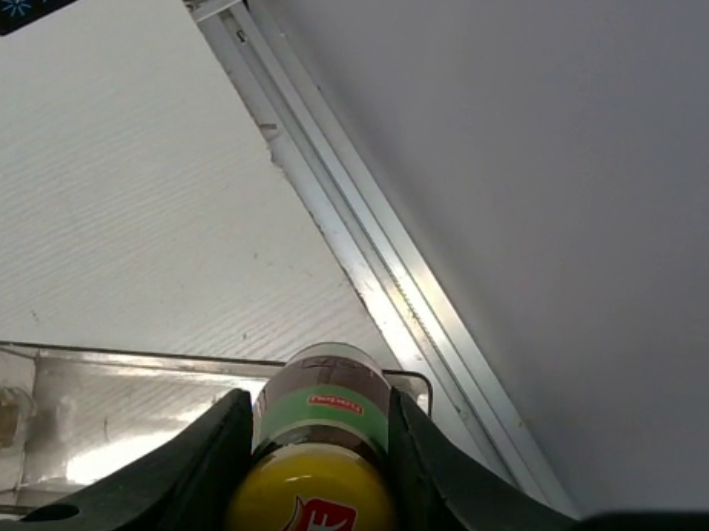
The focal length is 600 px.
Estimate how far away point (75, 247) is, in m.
0.360
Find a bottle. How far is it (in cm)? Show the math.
Position in the image: (309, 525)
Opposite edges: (238, 488), (387, 488)
Size in pixels = 387 - 238 = 149 px
True size ~ 2.6 cm
Distance = focal length * true size / size in pixels = 600 * 2.6 / 149 = 10.5 cm
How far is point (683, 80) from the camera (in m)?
0.149
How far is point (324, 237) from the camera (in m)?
0.368
